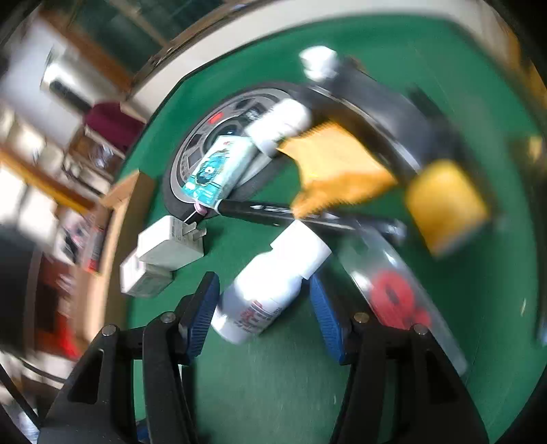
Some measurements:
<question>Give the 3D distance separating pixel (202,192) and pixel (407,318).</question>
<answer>180 millimeters.</answer>
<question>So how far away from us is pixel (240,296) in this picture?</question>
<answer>104 millimeters.</answer>
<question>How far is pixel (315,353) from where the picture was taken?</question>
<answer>105 millimeters.</answer>
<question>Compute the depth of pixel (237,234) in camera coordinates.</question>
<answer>170 millimeters.</answer>
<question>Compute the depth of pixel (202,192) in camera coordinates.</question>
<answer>184 millimeters.</answer>
